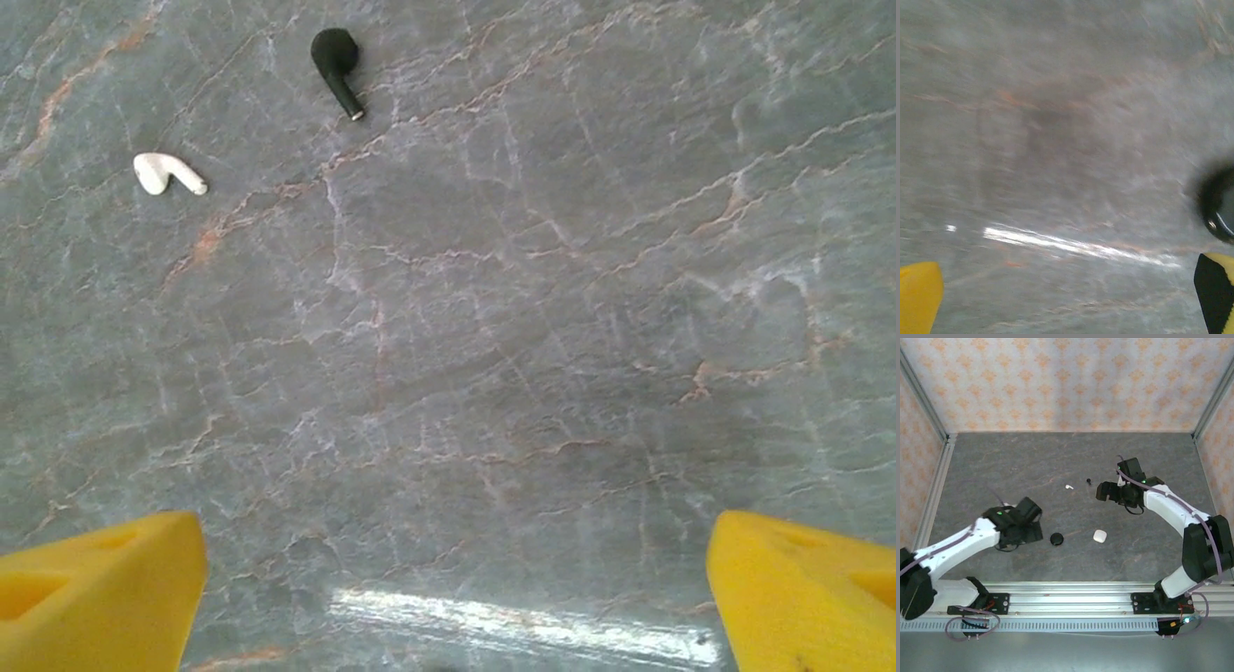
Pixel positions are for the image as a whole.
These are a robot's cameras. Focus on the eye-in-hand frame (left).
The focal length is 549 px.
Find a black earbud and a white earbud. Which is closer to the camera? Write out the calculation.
Black earbud: at (336, 67), depth: about 19.6 cm
White earbud: at (153, 171), depth: about 22.4 cm
Comparison: 19.6 < 22.4
Closer: black earbud
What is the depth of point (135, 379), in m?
0.239
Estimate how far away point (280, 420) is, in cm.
21.4
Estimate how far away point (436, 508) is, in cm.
19.3
